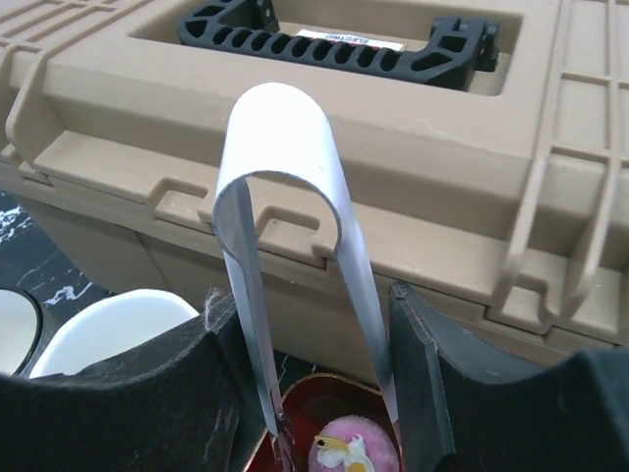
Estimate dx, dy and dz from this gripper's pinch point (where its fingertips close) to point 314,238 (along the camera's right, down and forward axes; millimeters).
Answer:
(-3, -18, 1)

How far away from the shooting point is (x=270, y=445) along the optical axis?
266 mm

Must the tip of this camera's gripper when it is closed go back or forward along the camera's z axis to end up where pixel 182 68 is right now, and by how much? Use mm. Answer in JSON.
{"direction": "forward", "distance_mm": 26}

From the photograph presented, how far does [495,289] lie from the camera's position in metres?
0.127

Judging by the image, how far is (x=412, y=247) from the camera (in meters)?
0.142

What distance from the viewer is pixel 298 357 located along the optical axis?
0.992ft

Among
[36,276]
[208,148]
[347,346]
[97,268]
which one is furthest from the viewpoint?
[36,276]

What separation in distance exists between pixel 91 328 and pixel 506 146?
21.1 cm

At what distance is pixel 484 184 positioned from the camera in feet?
0.417

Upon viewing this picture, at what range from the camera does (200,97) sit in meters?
0.163

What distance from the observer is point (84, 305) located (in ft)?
1.218

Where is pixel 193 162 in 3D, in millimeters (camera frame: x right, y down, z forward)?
(-50, -30, 180)

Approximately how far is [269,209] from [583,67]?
0.131 metres

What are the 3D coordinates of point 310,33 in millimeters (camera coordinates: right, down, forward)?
(-2, -109, 230)

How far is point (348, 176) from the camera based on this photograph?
0.486 feet

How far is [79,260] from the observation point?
0.337 meters

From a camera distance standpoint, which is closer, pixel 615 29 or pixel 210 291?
pixel 615 29

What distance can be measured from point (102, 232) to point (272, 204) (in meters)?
0.160

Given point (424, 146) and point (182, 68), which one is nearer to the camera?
point (424, 146)

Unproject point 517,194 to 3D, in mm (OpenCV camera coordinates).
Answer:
(61, -13, 123)

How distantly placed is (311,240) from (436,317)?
2.33 inches

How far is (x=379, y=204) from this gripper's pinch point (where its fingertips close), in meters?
0.036

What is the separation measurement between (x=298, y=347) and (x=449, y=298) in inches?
6.65

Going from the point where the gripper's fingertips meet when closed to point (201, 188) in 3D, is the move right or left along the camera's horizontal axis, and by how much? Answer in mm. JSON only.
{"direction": "left", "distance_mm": 48}

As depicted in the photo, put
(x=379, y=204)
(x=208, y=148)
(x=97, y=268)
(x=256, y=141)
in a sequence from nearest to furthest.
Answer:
(x=256, y=141) < (x=379, y=204) < (x=208, y=148) < (x=97, y=268)

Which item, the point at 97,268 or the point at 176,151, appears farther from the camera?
the point at 97,268

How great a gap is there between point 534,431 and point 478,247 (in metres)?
0.103
